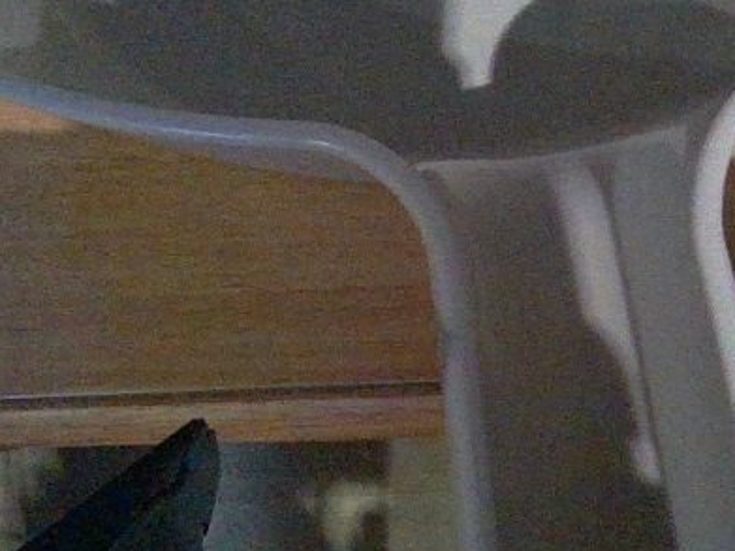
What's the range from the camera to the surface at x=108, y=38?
It's about 0.154m away.
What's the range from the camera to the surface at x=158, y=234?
It's about 0.155m away.
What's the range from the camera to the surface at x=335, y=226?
It's about 0.149m away.
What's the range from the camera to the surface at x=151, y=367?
It's about 0.152m away.
